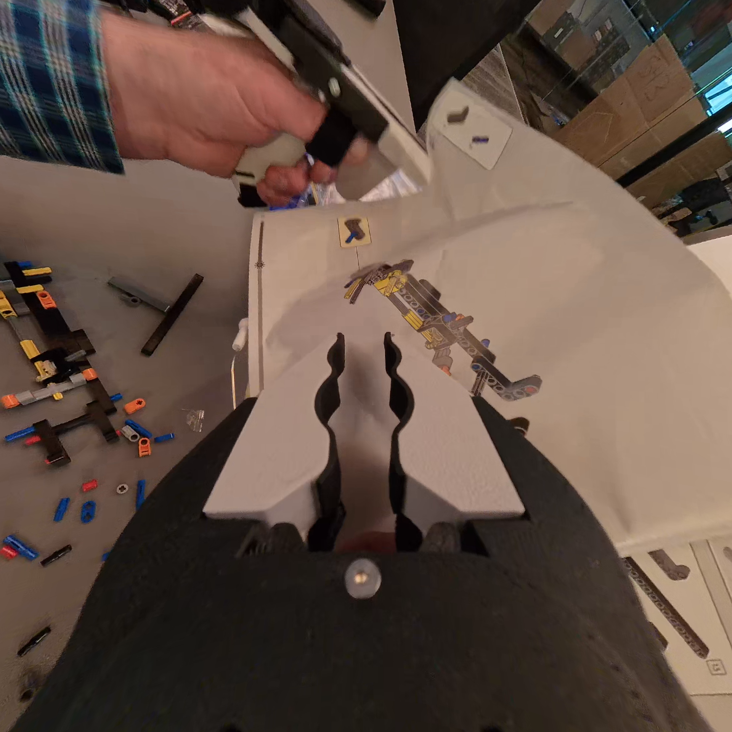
The camera is separated from the long black beam at (172, 314) by 309 millimeters.
The camera sees the instruction booklet at (554, 317) at a depth of 135 millimeters.
The real-world distance between the grey table at (118, 221) and the long black beam at (172, 314) is approximately 115 millimeters.
The distance from the camera to point (659, 57) exceeds that to point (662, 490) by 1996 millimeters.
In camera coordinates, the grey table at (118, 221) has a depth of 317 millimeters.
Point (1, 482) lies at roughly 226 millimeters from the camera.
Between point (116, 318) and the instruction booklet at (554, 317), the distance is 357 millimeters.
